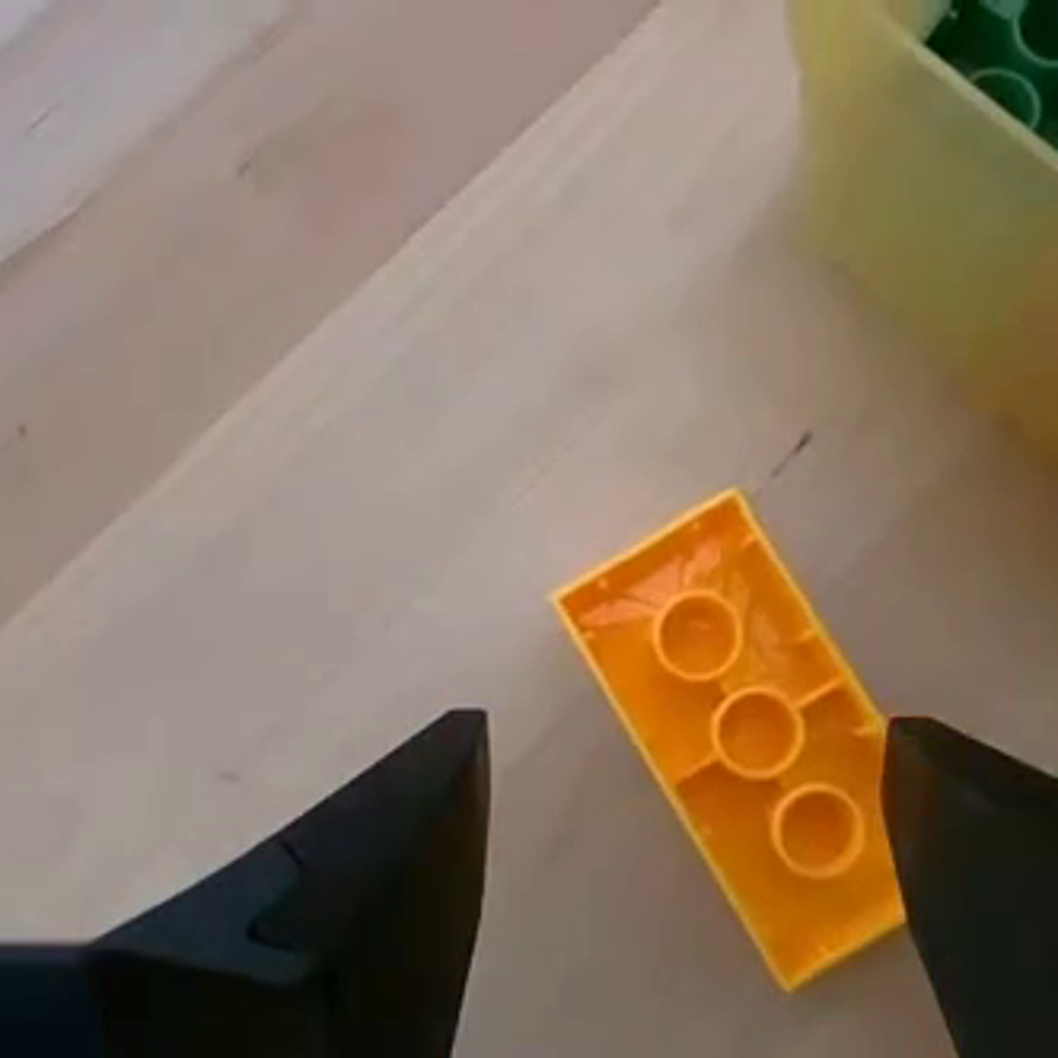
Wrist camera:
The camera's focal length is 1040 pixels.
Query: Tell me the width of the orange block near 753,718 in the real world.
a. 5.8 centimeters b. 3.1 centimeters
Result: b
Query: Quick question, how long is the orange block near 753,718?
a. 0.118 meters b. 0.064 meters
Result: b
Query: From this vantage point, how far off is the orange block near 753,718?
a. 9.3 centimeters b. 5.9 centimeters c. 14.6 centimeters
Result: c
